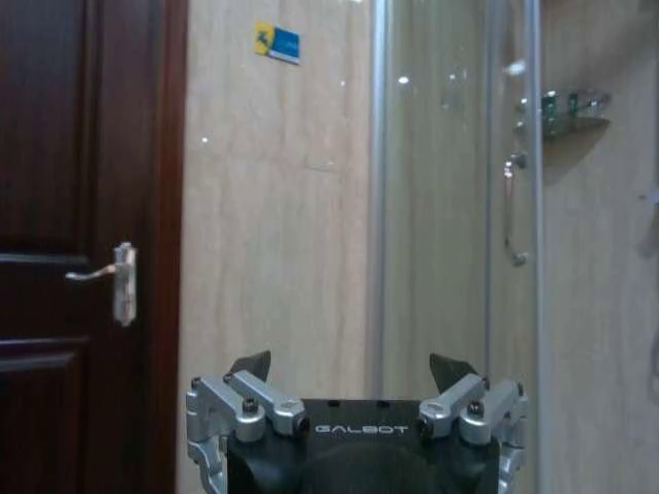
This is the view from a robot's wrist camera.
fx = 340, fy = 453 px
Query: Tell me if the spot at (599, 123) is farther away than the spot at (22, 347).
Result: yes
Query: Tell me if the spot at (236, 66) is farther away than the spot at (214, 391).
Result: yes
Query: Tell me if the spot at (138, 281) is farther away than the spot at (274, 420).
Result: yes
